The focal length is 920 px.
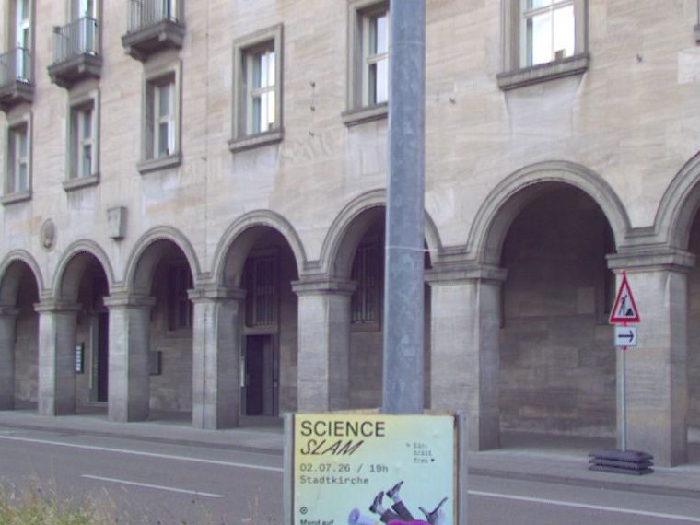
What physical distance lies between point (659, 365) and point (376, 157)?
7137 mm

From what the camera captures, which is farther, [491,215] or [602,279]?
[602,279]

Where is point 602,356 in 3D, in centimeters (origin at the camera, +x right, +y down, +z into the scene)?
(520, 189, 1874)

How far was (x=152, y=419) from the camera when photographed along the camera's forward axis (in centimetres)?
2608

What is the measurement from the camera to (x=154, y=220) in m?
23.6

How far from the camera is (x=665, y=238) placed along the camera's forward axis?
14.5m

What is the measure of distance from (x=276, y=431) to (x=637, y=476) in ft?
33.4

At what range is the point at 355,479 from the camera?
1359 centimetres

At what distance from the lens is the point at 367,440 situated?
62.4ft

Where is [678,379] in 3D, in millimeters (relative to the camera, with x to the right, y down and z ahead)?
(5192, 1815, 14410)

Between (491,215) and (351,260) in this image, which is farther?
(351,260)

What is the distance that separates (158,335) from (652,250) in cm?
1803

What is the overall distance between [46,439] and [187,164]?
724 cm

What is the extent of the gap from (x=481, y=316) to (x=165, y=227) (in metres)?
9.83

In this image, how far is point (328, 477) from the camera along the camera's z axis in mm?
13924

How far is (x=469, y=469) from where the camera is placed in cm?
1457

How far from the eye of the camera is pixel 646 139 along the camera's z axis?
48.8 ft

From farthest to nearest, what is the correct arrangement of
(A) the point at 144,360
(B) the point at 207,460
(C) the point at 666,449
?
1. (A) the point at 144,360
2. (B) the point at 207,460
3. (C) the point at 666,449

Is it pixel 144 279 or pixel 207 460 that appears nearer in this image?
pixel 207 460

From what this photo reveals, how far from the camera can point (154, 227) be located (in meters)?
23.6

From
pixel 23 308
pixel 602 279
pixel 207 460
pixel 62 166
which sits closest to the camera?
pixel 207 460

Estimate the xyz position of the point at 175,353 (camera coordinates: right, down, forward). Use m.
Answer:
(-5.40, 2.73, 28.31)

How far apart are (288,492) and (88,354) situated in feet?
69.0
